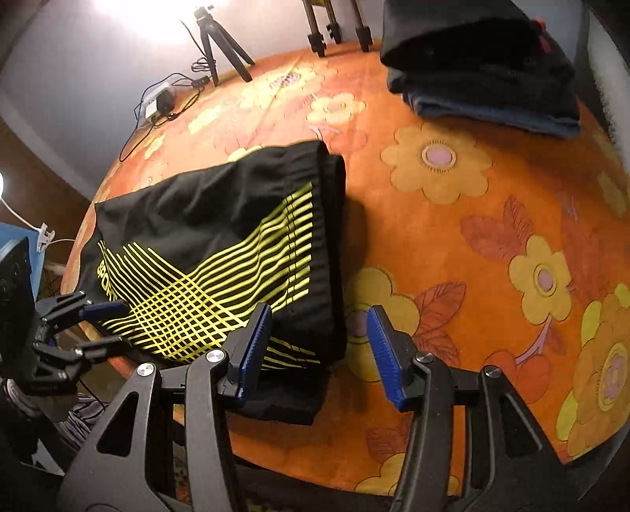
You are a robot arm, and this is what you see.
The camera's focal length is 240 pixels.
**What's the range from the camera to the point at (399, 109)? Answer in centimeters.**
Somewhere near 22.7 cm.

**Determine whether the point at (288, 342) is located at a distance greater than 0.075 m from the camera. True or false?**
True.

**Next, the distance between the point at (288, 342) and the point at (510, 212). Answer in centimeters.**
19.1 cm or so.

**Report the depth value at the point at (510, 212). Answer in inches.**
That's 5.9 in.

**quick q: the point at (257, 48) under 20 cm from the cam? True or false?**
False.

